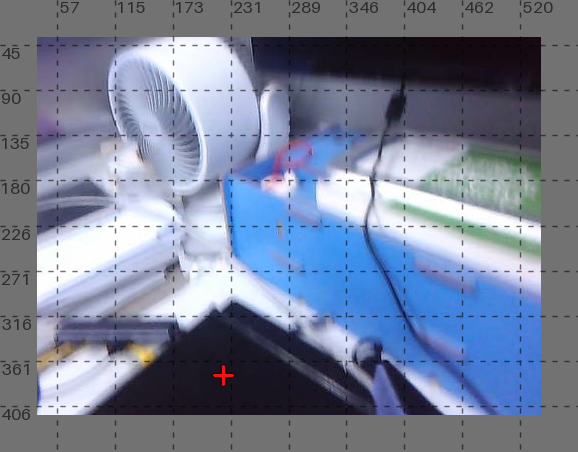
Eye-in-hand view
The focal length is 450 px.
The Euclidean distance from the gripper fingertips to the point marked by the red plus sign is 27.6 cm.
